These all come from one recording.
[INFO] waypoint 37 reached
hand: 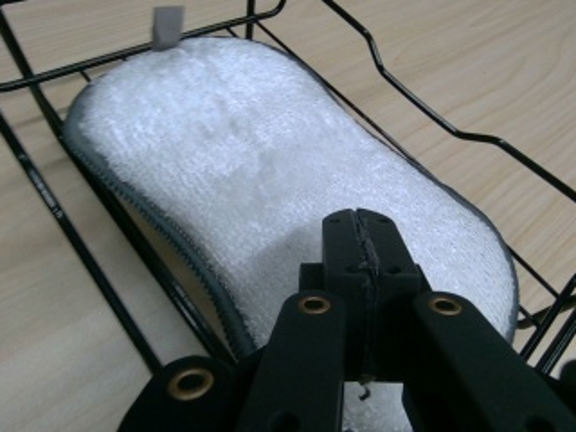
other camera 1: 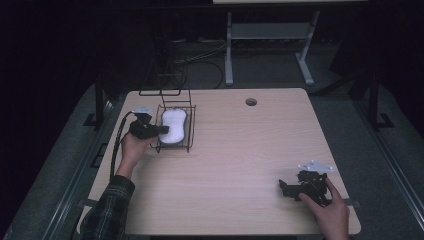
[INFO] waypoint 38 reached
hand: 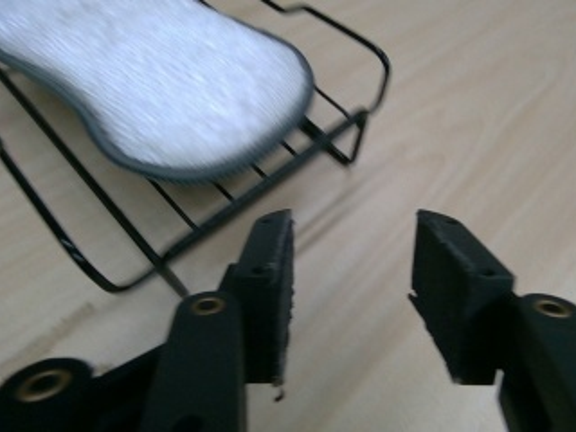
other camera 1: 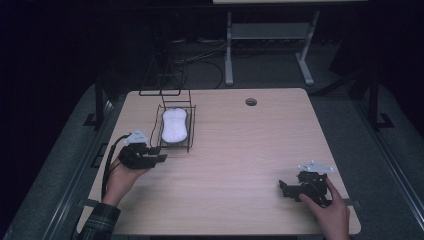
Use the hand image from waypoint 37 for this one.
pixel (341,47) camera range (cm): 25.4
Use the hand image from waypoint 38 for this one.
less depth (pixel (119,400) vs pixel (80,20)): pixel (119,400)
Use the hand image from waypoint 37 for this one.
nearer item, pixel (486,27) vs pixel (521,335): pixel (521,335)
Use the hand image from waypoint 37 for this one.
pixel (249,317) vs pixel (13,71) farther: pixel (13,71)
